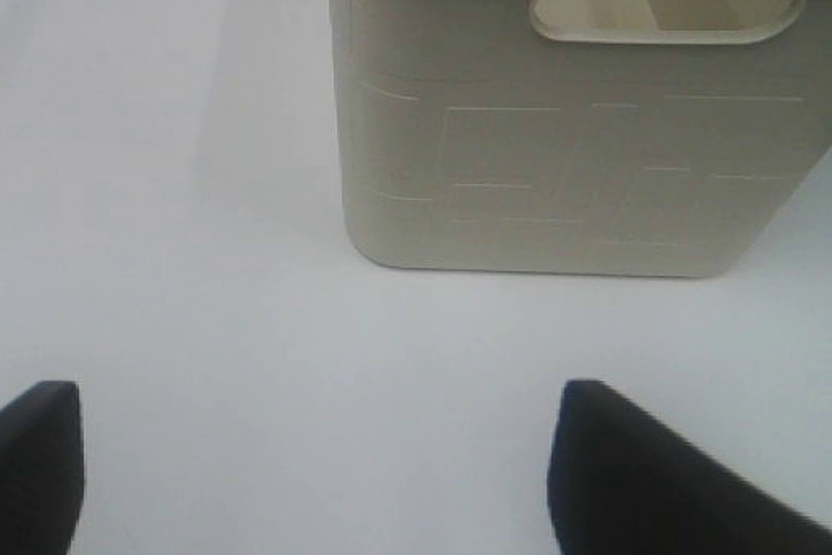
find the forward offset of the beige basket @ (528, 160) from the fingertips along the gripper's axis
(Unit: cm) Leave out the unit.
24
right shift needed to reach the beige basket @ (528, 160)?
Yep
